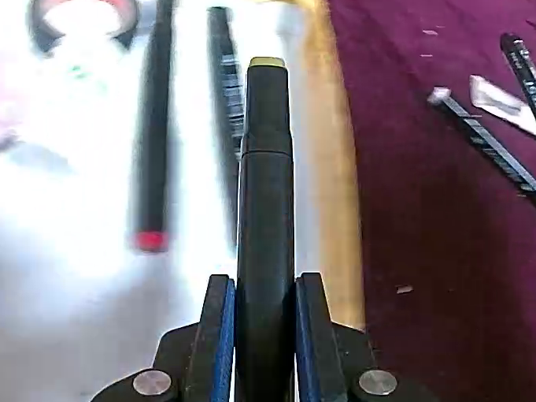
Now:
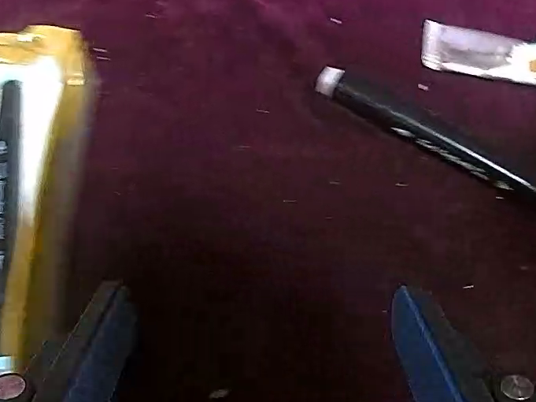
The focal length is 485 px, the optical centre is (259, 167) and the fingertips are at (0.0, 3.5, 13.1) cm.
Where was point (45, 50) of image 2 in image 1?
out of view
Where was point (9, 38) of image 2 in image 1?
out of view
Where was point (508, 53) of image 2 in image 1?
[518, 109]
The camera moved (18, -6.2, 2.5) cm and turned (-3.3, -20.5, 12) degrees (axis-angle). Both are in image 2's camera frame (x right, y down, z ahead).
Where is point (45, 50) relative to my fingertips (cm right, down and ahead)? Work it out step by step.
In image 1: out of view, so can't triangulate
Estimated depth ~ 20.9 cm
Right of the camera ~ -10.2 cm
Down from the camera ~ -5.5 cm
Offset = (right, down, depth) - fingertips = (-10.2, -5.5, 20.9) - (0.0, 3.5, 13.1) = (-10.2, -9.0, 7.8) cm
If I closed now, would that point be between the fingertips? no
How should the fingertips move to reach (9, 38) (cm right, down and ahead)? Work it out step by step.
In image 1: out of view, so can't triangulate
Estimated depth ~ 20.5 cm
Right of the camera ~ -12.1 cm
Down from the camera ~ -6.2 cm
Offset = (right, down, depth) - fingertips = (-12.1, -6.2, 20.5) - (0.0, 3.5, 13.1) = (-12.1, -9.7, 7.4) cm
If I closed now, would that point be between the fingertips? no
